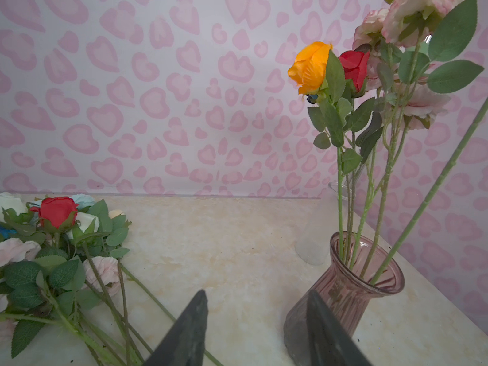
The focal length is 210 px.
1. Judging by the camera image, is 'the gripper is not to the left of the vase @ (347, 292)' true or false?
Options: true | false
false
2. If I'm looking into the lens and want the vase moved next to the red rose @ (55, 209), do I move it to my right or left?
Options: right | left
right
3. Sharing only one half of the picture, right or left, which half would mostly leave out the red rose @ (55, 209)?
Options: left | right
right
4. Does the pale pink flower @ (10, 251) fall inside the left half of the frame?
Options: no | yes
yes
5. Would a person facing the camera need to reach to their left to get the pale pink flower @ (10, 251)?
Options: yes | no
no
